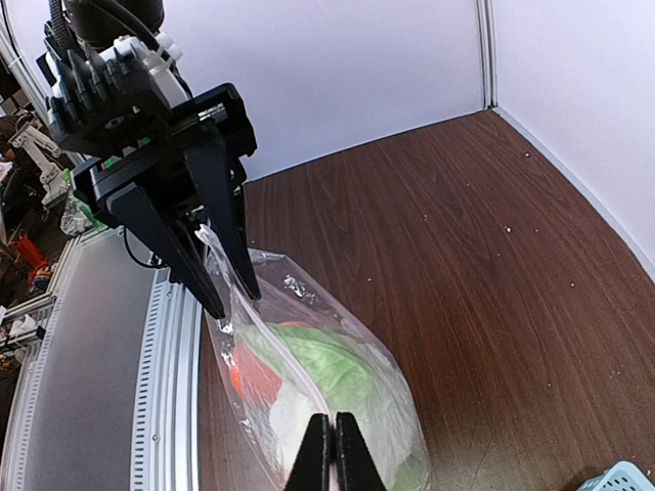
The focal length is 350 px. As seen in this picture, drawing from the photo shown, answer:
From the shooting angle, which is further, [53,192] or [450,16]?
[53,192]

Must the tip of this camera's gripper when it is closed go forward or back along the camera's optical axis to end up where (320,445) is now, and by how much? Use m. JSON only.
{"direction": "back", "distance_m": 0.019}

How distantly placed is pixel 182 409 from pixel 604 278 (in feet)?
2.13

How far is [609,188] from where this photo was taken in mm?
458

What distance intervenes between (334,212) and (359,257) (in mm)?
124

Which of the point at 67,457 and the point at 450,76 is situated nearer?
the point at 67,457

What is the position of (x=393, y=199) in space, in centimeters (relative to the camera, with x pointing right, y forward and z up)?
(10.9, 61.6, 7.8)

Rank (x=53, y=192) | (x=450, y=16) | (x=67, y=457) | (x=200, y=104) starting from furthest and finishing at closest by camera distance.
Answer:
(x=53, y=192), (x=450, y=16), (x=67, y=457), (x=200, y=104)

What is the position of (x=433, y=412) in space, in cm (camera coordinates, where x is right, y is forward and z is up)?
(11.8, 36.3, -19.9)

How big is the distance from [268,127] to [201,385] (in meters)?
0.55

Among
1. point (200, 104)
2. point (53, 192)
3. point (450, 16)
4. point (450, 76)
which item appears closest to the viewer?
point (200, 104)

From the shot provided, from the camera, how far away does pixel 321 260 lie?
0.57 metres

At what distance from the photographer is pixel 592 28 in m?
0.36

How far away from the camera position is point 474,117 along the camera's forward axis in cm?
73.4

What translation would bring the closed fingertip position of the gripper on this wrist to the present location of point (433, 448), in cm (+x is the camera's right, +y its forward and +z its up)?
(11.3, 24.3, -17.8)

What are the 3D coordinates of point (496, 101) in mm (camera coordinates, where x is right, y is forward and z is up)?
(412, 756, 355)

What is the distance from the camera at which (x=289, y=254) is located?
594mm

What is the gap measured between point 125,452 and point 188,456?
129 millimetres

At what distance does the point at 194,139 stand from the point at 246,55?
586 millimetres

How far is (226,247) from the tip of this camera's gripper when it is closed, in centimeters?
9.8

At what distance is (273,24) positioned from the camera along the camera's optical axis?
0.59 m

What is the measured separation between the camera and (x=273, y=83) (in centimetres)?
67.8

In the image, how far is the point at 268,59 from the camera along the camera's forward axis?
64.0 cm

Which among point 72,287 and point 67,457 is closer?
point 67,457

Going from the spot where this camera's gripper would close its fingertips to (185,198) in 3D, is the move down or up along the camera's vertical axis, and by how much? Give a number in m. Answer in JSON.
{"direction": "up", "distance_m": 0.080}

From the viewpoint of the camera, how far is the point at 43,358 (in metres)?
0.58

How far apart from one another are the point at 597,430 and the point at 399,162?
1.913 ft
